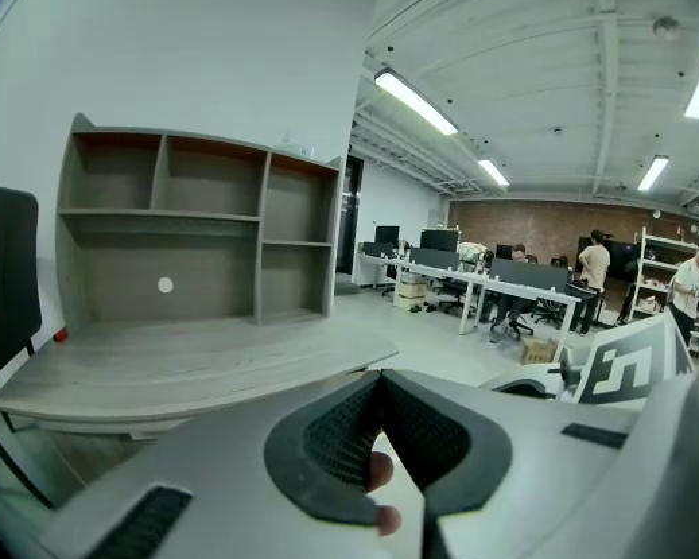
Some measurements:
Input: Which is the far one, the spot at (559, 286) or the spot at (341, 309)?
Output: the spot at (341, 309)
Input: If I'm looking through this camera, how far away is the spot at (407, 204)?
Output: 4.35 meters
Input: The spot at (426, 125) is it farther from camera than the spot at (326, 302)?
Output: yes
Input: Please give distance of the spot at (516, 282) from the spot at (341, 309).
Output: 2.30 meters
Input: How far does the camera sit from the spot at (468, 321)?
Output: 2.68 meters
